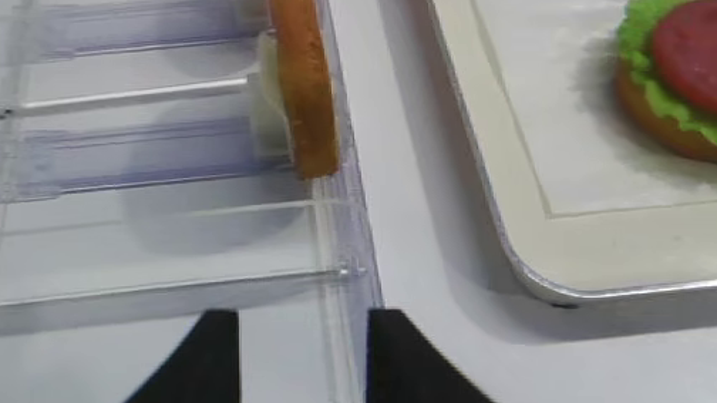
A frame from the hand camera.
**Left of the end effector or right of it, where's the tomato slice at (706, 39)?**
right

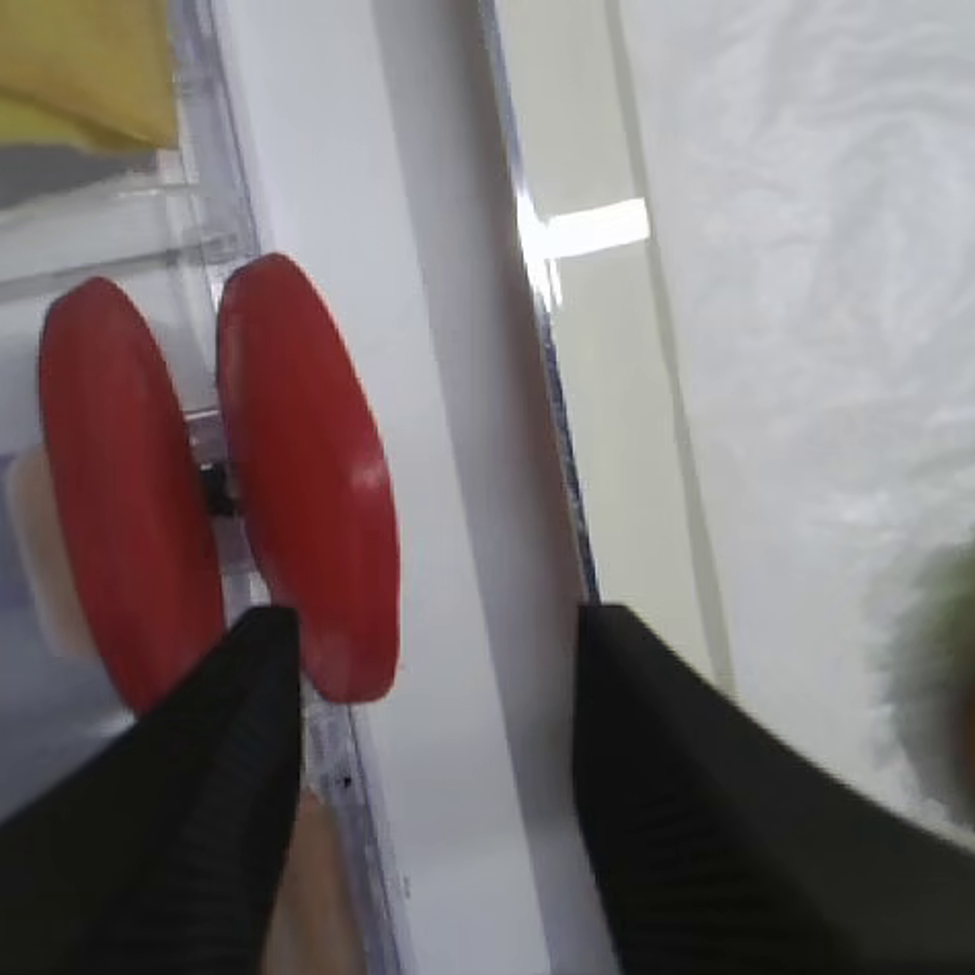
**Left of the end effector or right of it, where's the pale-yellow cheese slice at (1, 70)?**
left

